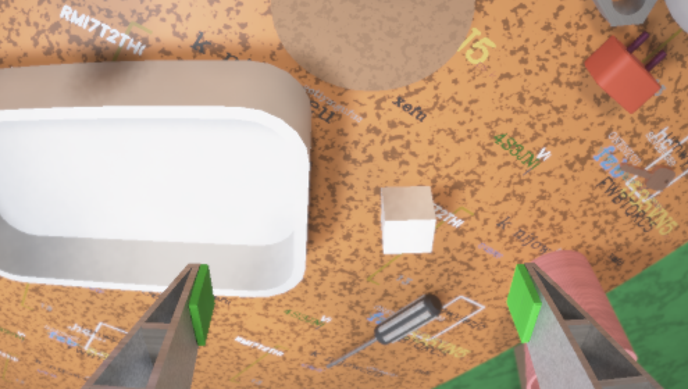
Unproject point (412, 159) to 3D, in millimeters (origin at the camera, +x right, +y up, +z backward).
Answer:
(43, 22, -332)

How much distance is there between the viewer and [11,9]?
24.3 cm

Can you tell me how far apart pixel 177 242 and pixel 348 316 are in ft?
0.550

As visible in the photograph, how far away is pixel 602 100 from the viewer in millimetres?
296

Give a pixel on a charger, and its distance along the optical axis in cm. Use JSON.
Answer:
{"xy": [624, 72], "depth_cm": 25.2}

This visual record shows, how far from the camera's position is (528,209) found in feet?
1.196

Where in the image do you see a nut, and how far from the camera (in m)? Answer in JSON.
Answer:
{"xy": [633, 0], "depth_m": 0.240}

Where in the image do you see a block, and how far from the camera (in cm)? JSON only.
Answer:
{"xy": [407, 220], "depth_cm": 32.7}

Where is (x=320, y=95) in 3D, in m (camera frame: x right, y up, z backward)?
(-0.013, 0.056, -0.297)

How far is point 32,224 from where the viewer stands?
364 millimetres

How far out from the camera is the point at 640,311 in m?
1.698

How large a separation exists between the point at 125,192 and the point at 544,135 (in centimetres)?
27.9

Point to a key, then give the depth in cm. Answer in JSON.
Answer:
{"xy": [652, 177], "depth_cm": 33.6}

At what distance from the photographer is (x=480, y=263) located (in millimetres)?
409

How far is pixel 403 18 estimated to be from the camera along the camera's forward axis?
0.259 meters

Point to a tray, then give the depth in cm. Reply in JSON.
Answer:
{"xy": [125, 172], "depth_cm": 33.0}

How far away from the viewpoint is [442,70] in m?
0.285

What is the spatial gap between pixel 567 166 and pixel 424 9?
6.08 inches
